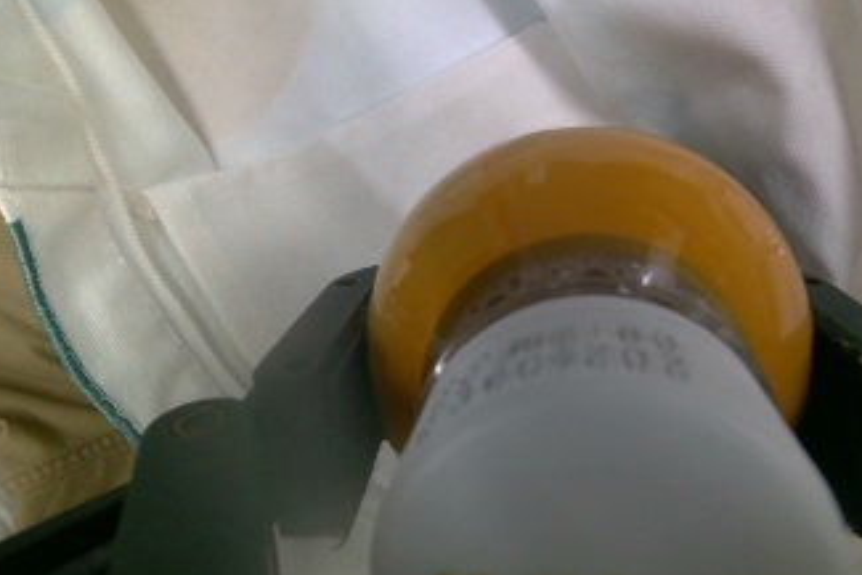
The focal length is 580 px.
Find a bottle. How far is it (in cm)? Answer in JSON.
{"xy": [616, 472], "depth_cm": 5.0}
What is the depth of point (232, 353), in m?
0.160
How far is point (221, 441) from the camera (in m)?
0.063
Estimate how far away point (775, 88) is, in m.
0.116
